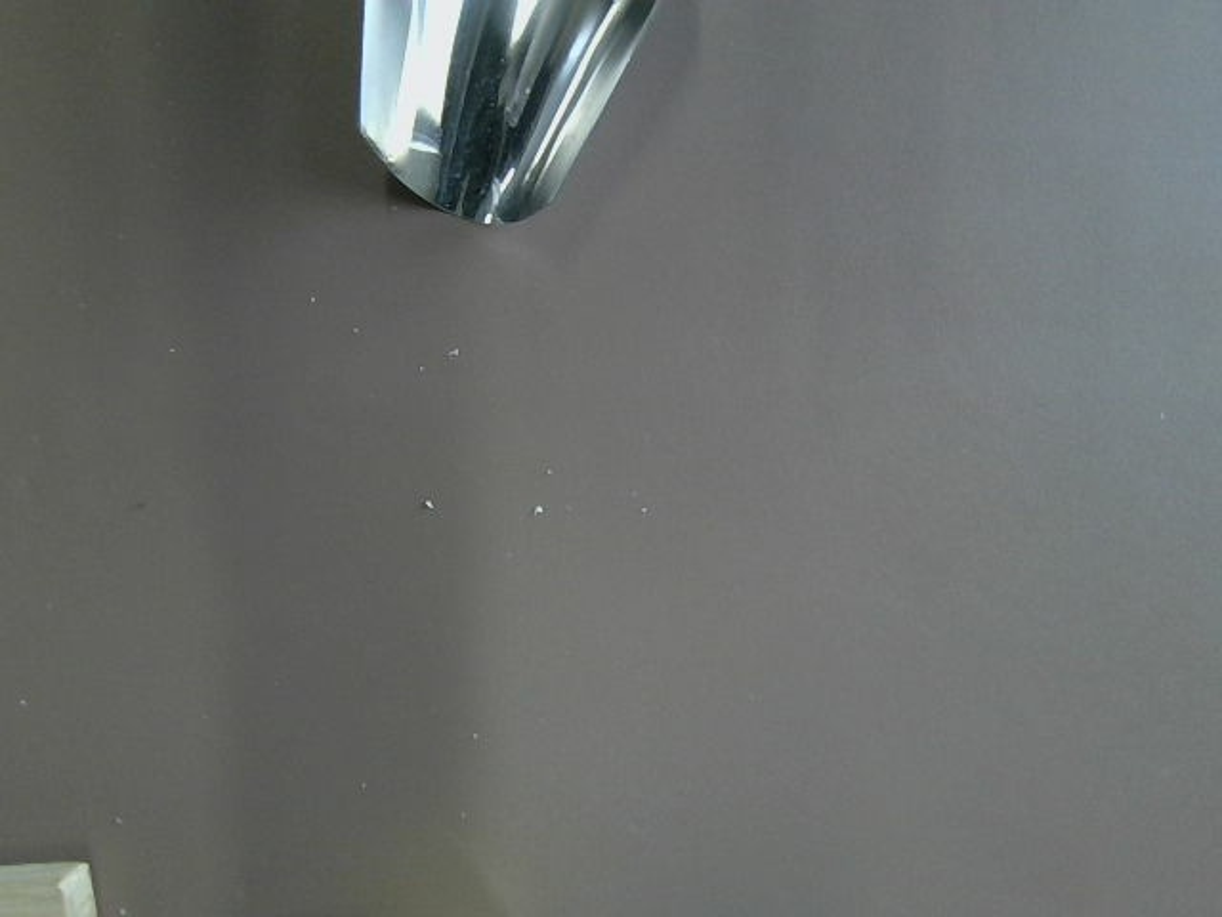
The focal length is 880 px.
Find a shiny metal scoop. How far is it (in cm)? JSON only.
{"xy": [485, 94], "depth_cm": 28.6}
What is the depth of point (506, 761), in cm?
32.6
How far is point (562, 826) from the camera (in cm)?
32.8
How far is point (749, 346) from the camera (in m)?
0.310
